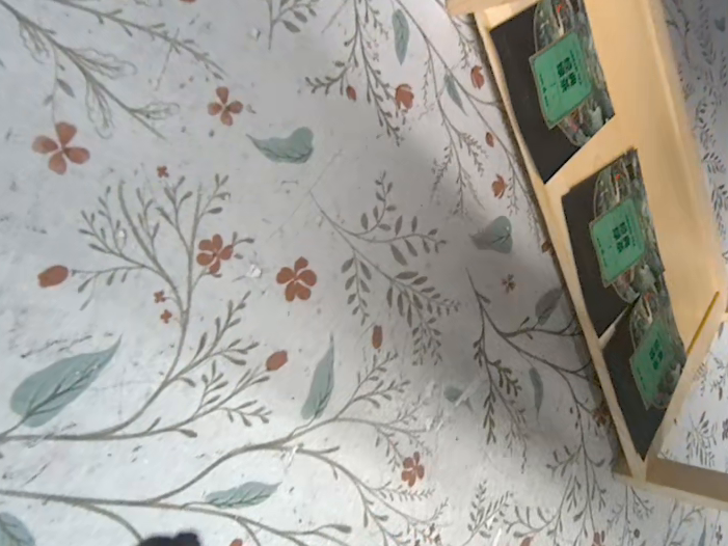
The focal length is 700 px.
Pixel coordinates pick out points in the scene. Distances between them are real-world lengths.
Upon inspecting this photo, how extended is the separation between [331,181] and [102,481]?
0.411 feet

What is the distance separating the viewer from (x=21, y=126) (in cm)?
23.2

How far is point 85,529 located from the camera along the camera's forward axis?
253 millimetres

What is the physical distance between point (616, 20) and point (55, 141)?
12.43 inches

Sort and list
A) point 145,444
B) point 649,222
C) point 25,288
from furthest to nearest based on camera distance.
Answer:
1. point 649,222
2. point 145,444
3. point 25,288

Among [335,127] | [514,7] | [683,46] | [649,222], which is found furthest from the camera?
[683,46]

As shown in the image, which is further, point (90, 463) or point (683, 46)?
point (683, 46)

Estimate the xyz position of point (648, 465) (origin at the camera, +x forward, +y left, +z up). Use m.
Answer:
(0.435, -0.182, -0.115)

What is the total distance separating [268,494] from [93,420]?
2.85 inches

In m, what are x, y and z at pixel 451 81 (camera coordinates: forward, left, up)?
(0.343, -0.045, 0.091)

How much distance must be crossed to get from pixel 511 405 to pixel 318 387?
12.8 cm

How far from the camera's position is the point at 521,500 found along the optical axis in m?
0.392

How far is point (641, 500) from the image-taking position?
0.477 meters

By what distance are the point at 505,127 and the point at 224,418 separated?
0.197m

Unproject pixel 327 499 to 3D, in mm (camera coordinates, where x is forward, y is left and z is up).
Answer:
(310, 10, -84)

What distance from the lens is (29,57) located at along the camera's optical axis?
23.2 centimetres

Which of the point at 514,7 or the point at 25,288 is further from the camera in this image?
the point at 514,7

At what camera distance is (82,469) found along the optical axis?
0.251 metres

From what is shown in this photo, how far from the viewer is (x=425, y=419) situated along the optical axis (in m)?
0.343

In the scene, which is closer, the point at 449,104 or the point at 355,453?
the point at 355,453

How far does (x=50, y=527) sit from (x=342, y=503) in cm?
10.9

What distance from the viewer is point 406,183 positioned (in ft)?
1.078

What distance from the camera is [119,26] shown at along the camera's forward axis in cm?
24.6
